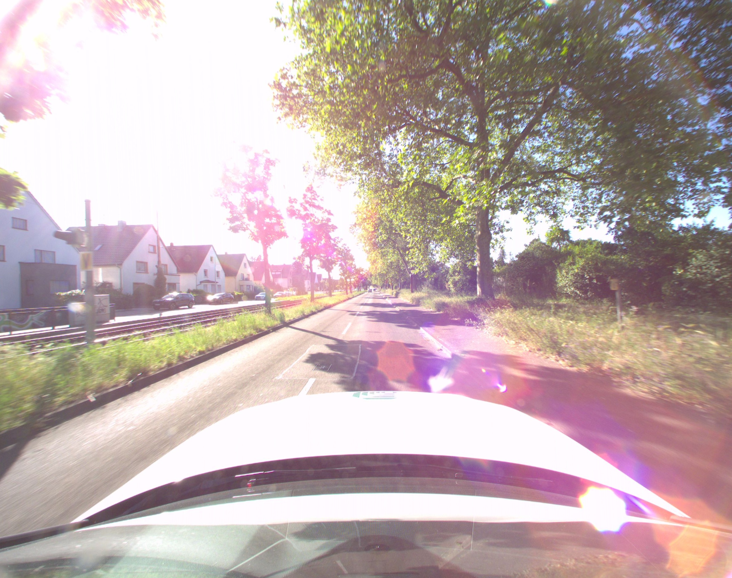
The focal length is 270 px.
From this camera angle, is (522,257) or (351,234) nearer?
(522,257)

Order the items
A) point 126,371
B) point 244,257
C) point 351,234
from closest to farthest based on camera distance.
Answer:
1. point 126,371
2. point 351,234
3. point 244,257

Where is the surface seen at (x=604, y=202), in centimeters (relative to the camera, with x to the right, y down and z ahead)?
(525, -189, 616)

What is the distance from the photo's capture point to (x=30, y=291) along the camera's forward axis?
23.9 metres

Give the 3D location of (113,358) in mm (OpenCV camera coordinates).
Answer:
(-4753, 1282, 5045)

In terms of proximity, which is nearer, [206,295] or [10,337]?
[10,337]

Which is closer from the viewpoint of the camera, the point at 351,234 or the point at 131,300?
the point at 131,300

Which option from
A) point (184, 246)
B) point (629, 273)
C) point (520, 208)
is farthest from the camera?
point (184, 246)

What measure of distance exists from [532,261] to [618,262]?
6648 mm

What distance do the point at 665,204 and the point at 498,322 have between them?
8.04 metres

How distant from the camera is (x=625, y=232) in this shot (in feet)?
51.9

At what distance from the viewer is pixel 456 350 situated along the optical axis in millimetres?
6066

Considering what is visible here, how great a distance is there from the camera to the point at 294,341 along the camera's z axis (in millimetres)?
8121

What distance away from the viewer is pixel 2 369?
365 centimetres

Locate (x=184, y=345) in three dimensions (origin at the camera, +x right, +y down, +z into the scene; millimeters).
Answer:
(-4339, 1337, 6370)

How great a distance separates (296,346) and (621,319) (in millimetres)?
7200

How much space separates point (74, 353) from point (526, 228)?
19.0 metres

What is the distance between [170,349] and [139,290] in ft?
110

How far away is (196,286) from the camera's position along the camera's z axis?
155 feet

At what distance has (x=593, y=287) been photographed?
13.5 meters

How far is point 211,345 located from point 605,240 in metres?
21.9

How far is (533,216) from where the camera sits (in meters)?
16.3

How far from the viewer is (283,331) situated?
10.1 m
